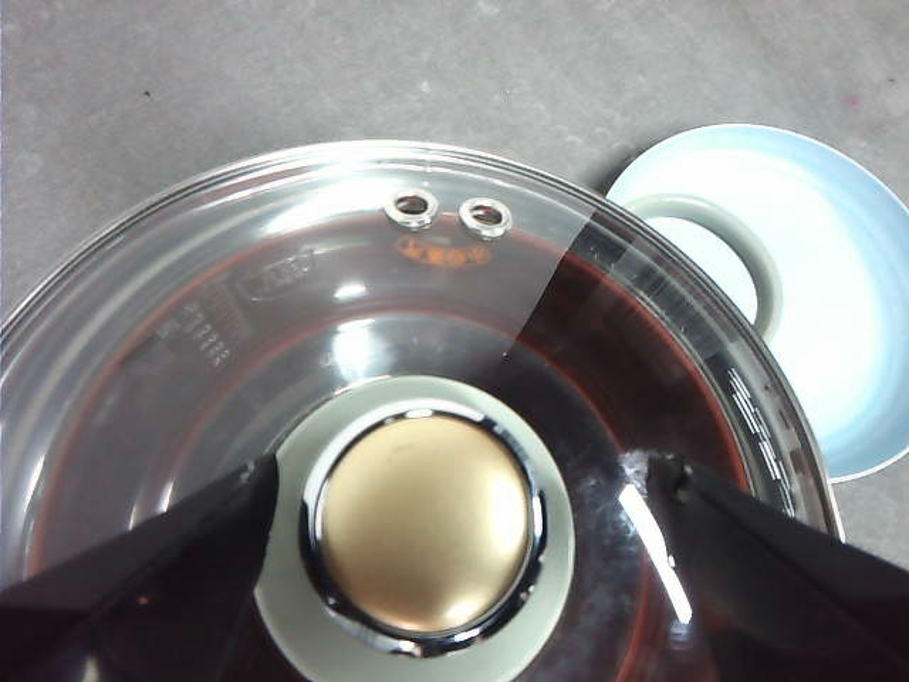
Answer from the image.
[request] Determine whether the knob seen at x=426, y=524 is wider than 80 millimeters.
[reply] nope
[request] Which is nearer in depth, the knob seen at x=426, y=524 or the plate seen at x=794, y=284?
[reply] the knob
